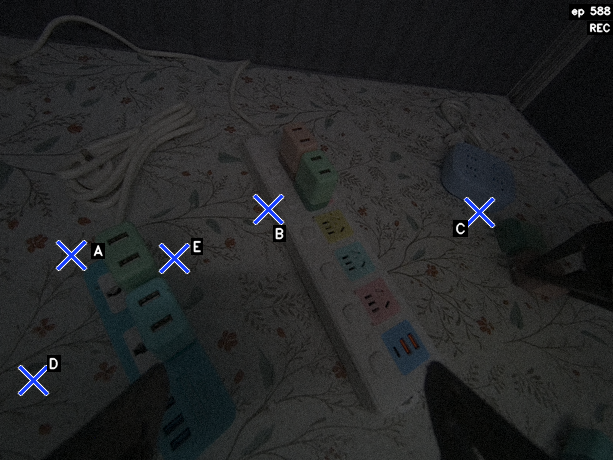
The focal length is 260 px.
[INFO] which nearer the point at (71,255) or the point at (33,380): the point at (33,380)
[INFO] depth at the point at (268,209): 30.0 cm
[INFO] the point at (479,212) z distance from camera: 39.6 cm
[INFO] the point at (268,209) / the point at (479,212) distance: 31.7 cm
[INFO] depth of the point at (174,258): 25.3 cm
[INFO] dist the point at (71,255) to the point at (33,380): 9.7 cm
